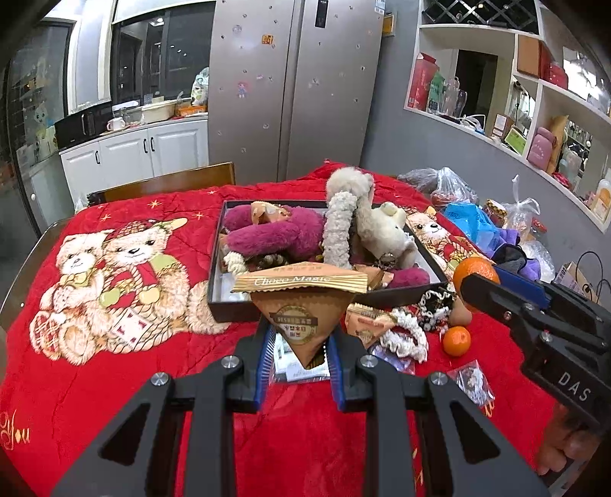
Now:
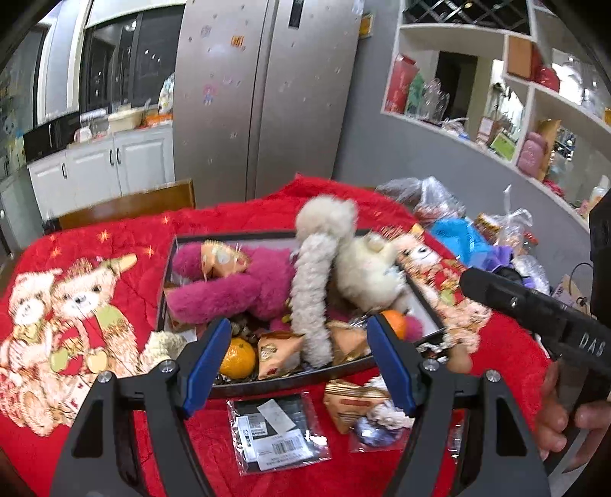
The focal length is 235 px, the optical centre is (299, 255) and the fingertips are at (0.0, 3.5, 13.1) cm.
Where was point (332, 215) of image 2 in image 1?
[352, 178]
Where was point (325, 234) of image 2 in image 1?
[348, 192]
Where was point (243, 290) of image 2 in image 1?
[287, 230]
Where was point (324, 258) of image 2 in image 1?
[348, 208]
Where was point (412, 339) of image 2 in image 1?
[420, 283]
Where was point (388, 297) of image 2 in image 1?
[398, 246]
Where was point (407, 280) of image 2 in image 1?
[417, 243]
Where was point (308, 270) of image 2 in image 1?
[336, 216]
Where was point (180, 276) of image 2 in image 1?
[229, 230]
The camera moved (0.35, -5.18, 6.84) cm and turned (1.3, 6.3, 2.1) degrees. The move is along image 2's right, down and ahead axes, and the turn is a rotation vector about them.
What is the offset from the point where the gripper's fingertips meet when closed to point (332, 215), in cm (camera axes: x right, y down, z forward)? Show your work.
Match in image 1: (352, 178)
Lens distortion: too large to triangulate
Estimated depth ≈ 21.9 cm
Right of the camera ≈ 3.1 cm
Down from the camera ≈ -3.9 cm
From the fingertips = (right, down, depth) − fingertips = (3.1, -3.9, 21.9) − (0.0, 3.5, 13.1) = (3.1, -7.4, 8.8) cm
Between the fingers? no
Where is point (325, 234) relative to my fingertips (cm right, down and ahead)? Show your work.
Match in image 1: (348, 192)
Lens distortion: too large to triangulate
Estimated depth ≈ 21.3 cm
Right of the camera = (x − centre x) × depth ÷ focal length = (325 − 299) × 21.3 ÷ 235 = 2.4 cm
Down from the camera = (y − centre y) × depth ÷ focal length = (234 − 255) × 21.3 ÷ 235 = -1.9 cm
From the fingertips = (right, down, depth) − fingertips = (2.4, -1.9, 21.3) − (0.0, 3.5, 13.1) = (2.4, -5.4, 8.2) cm
Between the fingers? no
